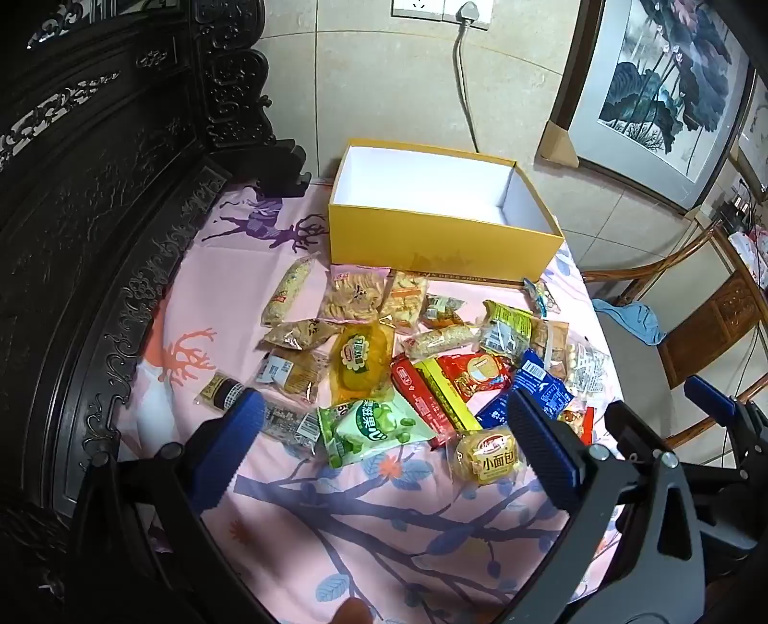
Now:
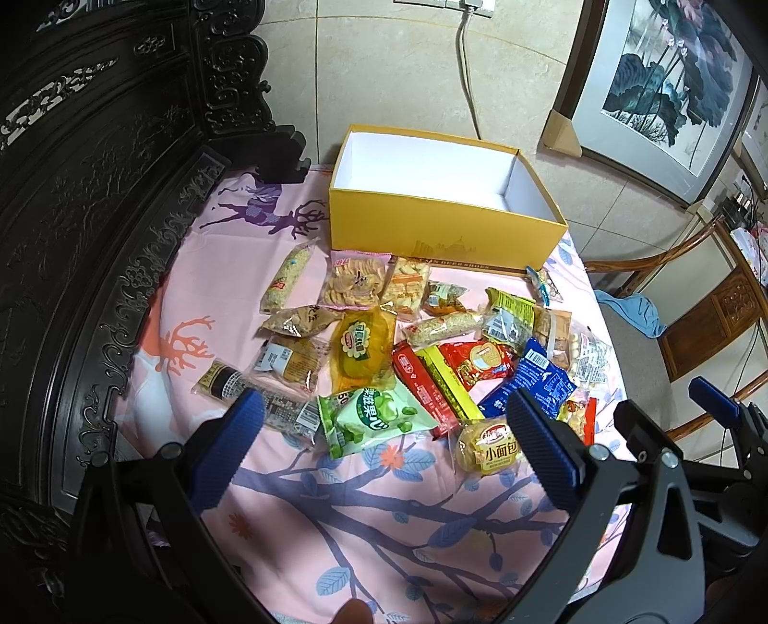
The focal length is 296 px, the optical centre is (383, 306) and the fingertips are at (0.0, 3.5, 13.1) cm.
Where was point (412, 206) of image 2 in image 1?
[410, 221]
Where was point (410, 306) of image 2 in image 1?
[408, 319]
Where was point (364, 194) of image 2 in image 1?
[363, 209]
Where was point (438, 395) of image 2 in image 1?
[436, 406]
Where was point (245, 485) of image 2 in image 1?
[246, 493]
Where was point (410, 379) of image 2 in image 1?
[408, 391]
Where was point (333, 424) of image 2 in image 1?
[333, 434]
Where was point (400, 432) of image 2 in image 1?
[398, 442]
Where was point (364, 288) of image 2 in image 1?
[363, 301]
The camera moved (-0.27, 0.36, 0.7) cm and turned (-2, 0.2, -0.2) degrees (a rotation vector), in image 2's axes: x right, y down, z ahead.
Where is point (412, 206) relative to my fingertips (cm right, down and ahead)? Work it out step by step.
In image 1: (410, 221)
Lens distortion: small
With the camera's turn undone = (410, 221) rotated by (2, -0.2, 0.2) degrees = (410, 210)
Shift in y = 210 − 206 = 4 px, too small to triangulate
Estimated depth ≈ 33.8 cm
Right of the camera ≈ 3.5 cm
Down from the camera ≈ -11.9 cm
From the fingertips = (right, down, depth) − fingertips = (3.5, -11.9, 33.8) − (0.0, 3.5, 13.1) = (3.5, -15.4, 20.7) cm
Would closing now pinch that exact spot? no
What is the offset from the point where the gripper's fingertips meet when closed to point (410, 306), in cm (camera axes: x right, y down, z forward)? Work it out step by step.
In image 1: (408, 319)
Lens distortion: small
With the camera's turn undone = (408, 319) rotated by (2, -0.2, 0.2) degrees = (407, 309)
Shift in x = 407 − 410 = -3 px, too small to triangulate
Estimated depth ≈ 35.9 cm
Right of the camera = (x − centre x) × depth ÷ focal length = (410 − 383) × 35.9 ÷ 296 = 3.3 cm
Down from the camera = (y − centre y) × depth ÷ focal length = (306 − 306) × 35.9 ÷ 296 = 0.0 cm
From the fingertips = (right, down, depth) − fingertips = (3.3, 0.0, 35.9) − (0.0, 3.5, 13.1) = (3.3, -3.5, 22.8) cm
Would closing now pinch that exact spot? no
